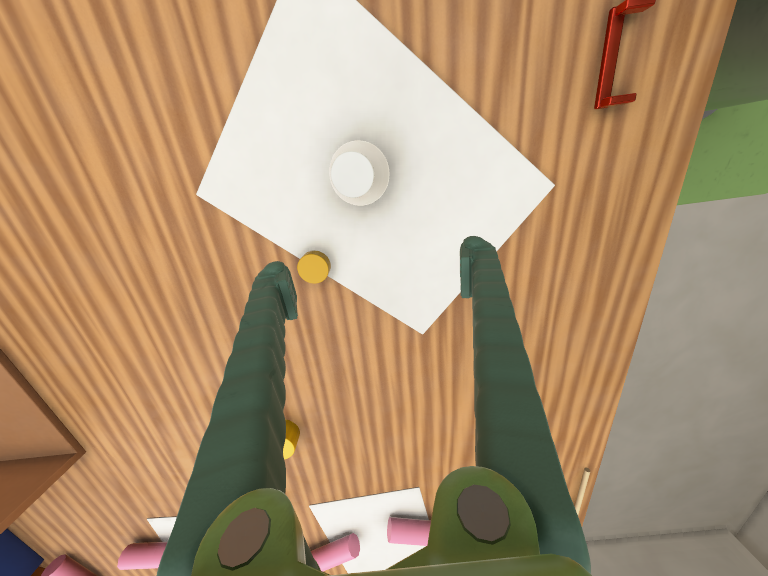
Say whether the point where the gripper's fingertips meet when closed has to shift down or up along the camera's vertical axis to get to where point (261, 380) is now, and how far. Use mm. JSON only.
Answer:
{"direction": "down", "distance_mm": 49}

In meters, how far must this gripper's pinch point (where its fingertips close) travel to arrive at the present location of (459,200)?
0.169

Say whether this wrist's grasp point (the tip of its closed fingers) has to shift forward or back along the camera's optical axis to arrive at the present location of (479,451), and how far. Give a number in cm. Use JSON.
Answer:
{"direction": "back", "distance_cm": 16.6}

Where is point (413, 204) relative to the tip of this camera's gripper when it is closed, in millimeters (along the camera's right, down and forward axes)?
(43, -88, 100)

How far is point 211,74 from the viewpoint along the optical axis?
28.0 cm

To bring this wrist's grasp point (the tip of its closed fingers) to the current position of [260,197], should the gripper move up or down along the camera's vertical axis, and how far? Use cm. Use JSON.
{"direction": "up", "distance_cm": 9.5}

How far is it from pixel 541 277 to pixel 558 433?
1.082 ft

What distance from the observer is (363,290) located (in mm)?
377

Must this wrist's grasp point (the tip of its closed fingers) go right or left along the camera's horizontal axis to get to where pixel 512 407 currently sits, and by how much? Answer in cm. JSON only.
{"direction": "right", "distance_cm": 4.2}

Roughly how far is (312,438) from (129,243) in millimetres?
416

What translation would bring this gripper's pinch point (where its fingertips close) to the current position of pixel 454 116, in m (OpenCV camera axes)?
(0.085, -0.174, 0.064)

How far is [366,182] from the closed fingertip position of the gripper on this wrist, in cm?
7.2

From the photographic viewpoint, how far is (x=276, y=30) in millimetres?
265

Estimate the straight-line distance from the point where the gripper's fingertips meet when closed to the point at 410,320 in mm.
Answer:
182

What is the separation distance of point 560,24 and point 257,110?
32.3 cm

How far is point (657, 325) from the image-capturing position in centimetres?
130.1

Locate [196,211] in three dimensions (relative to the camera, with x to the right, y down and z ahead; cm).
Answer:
(-23.3, -9.5, 33.4)

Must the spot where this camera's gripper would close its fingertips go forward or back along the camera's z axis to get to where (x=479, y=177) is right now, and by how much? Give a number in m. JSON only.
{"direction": "forward", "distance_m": 0.089}

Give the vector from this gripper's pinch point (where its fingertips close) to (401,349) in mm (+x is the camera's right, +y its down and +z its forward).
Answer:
(34, 111, 188)

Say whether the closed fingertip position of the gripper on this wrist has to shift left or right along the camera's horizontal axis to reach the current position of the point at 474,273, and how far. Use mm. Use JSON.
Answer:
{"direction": "right", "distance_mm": 65}
